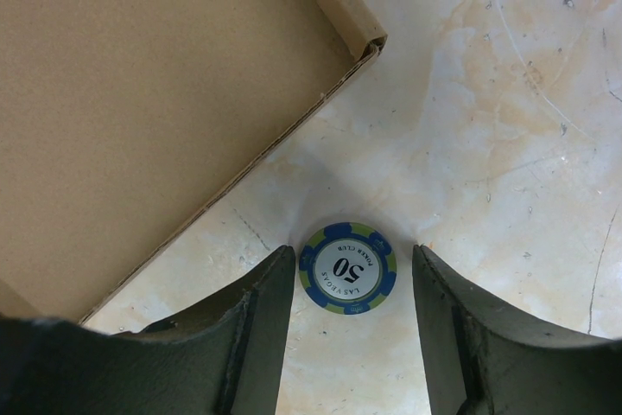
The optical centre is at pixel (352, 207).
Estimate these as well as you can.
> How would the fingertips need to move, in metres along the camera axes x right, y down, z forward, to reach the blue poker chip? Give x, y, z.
(-0.002, 0.003, 0.003)
